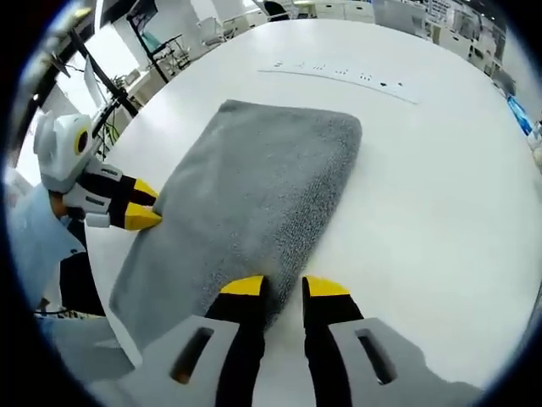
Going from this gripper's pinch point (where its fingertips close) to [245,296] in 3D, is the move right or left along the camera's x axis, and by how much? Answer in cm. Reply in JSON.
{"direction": "left", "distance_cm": 2.9}

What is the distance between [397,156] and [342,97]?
111mm

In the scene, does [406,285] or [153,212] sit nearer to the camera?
[406,285]

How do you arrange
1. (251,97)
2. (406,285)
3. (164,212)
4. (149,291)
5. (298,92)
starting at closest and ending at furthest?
(406,285)
(149,291)
(164,212)
(298,92)
(251,97)

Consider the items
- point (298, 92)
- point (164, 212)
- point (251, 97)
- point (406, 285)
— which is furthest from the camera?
point (251, 97)

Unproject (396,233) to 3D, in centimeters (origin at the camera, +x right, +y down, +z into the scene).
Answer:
(9.6, 2.8, 12.1)

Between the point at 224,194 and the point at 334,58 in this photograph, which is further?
the point at 334,58

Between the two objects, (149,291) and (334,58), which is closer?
(149,291)

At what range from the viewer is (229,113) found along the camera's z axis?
0.212 meters

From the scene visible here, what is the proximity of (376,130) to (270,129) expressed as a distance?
116 millimetres

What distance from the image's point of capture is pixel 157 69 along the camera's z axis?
108.1 centimetres

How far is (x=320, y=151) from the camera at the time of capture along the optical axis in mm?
145

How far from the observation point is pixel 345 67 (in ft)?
0.759

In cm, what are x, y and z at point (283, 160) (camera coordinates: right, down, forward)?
(0.4, -3.3, 15.1)

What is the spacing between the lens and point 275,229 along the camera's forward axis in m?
0.123

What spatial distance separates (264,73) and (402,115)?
0.248m

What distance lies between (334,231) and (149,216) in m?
0.190

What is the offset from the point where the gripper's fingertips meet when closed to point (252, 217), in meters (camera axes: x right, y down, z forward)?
(-0.031, -0.041, 0.006)

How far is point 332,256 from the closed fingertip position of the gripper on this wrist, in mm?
32

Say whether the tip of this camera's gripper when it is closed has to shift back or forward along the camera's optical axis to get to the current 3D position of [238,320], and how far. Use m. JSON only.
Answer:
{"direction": "back", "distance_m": 0.064}

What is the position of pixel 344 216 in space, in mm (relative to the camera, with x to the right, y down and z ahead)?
(53, 15, 139)

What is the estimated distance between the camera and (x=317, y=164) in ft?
0.457

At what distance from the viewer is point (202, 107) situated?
0.275m

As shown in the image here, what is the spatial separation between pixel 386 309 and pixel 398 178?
0.114 m

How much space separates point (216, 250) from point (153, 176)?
0.632 feet

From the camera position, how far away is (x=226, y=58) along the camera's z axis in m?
0.387

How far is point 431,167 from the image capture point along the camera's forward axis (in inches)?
5.19
